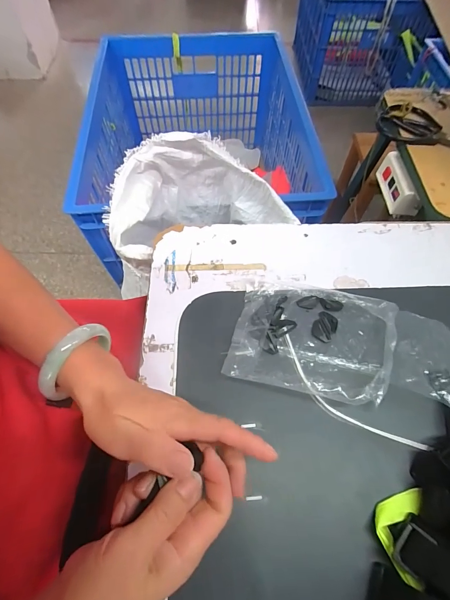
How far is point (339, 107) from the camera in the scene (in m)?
1.728

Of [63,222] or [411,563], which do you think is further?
[63,222]

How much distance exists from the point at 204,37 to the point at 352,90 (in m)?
1.137

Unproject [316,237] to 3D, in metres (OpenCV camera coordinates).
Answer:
(0.131, -0.089, 0.435)

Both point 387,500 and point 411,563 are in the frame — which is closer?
point 411,563

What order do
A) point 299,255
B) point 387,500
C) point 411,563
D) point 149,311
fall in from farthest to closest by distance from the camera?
point 299,255, point 149,311, point 387,500, point 411,563

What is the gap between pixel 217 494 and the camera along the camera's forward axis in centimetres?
21.5

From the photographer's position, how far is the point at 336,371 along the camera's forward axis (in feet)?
1.129

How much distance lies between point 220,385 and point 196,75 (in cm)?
121.3

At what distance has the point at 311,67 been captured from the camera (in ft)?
5.587

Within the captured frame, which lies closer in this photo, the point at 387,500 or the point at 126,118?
the point at 387,500

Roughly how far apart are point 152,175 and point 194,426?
0.504 meters

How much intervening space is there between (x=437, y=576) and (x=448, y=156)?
0.576 metres

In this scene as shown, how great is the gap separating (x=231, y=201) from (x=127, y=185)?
21.6 centimetres

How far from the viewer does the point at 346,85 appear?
176.6cm

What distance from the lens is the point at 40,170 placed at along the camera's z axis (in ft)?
4.948

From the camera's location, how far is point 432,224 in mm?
451

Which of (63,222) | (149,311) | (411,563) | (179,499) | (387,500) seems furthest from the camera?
(63,222)

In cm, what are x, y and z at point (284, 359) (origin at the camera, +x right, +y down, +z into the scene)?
(6.9, 6.9, 35.3)

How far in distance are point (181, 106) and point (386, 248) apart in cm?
111.5

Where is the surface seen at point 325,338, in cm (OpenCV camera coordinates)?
(11.9, 4.6, 36.3)

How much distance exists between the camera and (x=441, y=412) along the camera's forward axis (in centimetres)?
32.3

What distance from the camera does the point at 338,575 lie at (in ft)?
0.862
